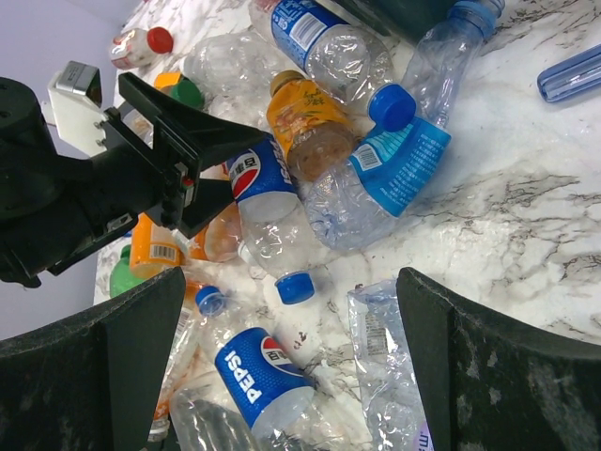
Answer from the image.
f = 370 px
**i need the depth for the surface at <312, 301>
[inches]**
14 in.

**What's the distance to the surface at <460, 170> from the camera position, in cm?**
27 cm.

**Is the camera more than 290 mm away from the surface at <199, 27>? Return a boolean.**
True

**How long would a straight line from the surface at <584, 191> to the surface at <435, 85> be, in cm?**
11 cm.

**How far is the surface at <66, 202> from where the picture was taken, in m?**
0.25 m.

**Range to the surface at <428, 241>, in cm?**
28 cm.

